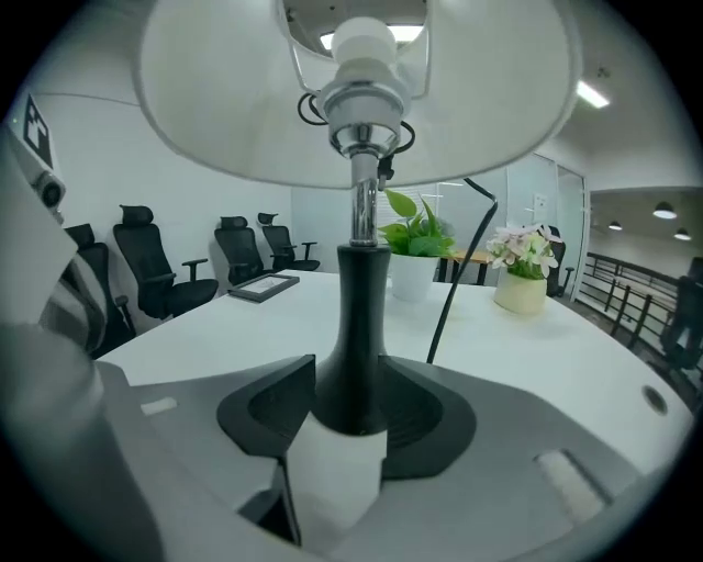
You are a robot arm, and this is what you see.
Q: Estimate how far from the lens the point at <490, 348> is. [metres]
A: Roughly 0.18 m.
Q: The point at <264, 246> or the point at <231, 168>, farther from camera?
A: The point at <264, 246>.
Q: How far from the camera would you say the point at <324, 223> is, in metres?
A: Roughly 2.37 m.
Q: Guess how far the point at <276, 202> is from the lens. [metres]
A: Roughly 2.31 m.
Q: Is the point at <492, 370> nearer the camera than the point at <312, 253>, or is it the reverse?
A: The point at <492, 370>.
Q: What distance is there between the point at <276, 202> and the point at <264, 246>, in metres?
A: Roughly 0.74 m.
